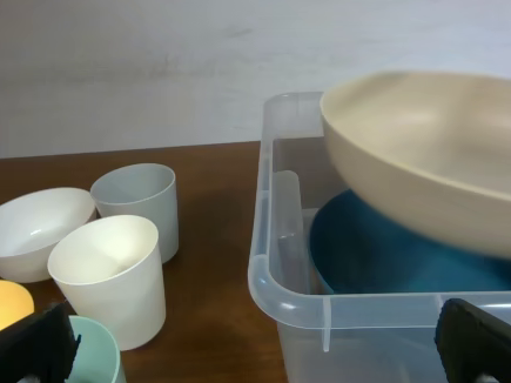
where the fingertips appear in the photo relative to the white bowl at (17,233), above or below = below
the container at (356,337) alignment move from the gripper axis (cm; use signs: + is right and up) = 3, -3
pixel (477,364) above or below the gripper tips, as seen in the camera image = below
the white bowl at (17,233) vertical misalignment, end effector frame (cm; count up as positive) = -15
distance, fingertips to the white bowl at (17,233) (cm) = 41
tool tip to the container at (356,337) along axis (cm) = 2
